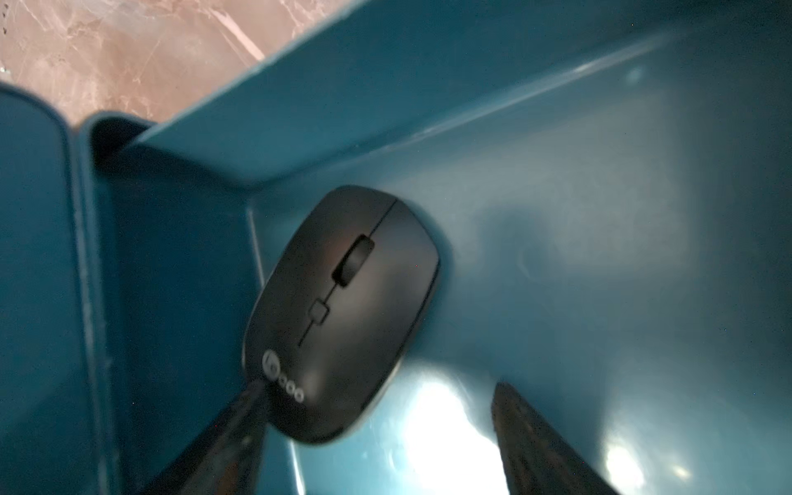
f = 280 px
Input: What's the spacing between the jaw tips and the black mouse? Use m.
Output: 0.032 m.
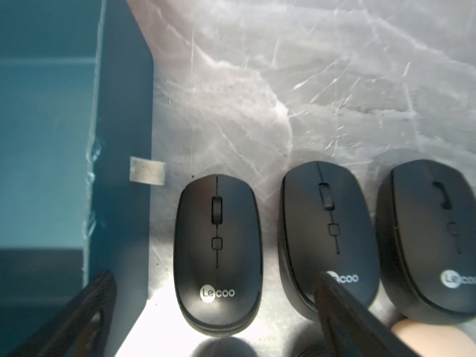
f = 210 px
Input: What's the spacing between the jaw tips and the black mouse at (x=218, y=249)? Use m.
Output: 0.036 m.
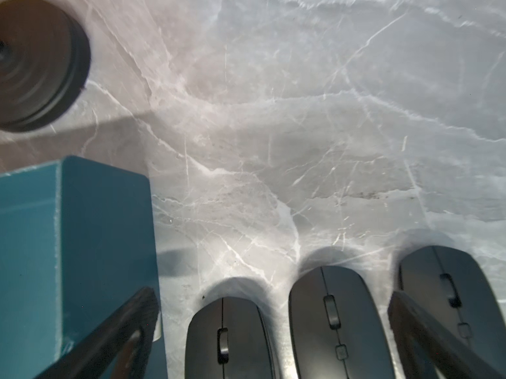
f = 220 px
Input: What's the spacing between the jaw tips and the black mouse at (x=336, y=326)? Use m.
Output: 0.061 m.
